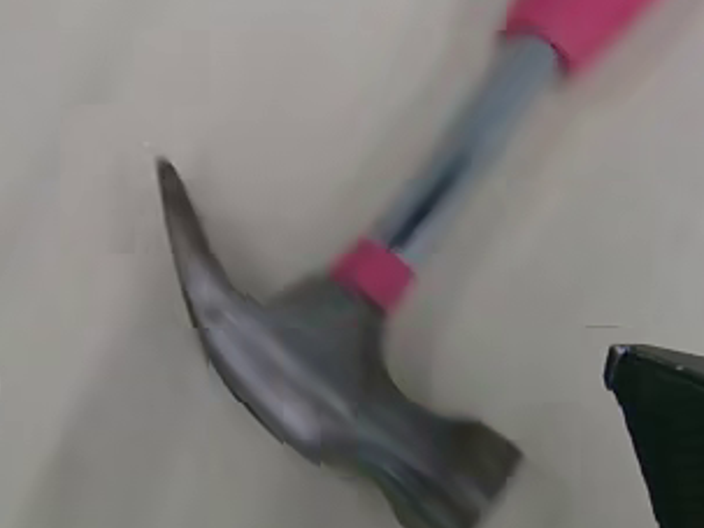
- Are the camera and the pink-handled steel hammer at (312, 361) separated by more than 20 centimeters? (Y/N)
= N.
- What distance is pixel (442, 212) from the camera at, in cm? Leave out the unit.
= 14.7
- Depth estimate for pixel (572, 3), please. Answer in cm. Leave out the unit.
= 15.3
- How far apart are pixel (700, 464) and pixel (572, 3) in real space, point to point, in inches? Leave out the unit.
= 3.4
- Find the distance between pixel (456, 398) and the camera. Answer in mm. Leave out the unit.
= 152
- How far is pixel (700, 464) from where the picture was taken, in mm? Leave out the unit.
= 91
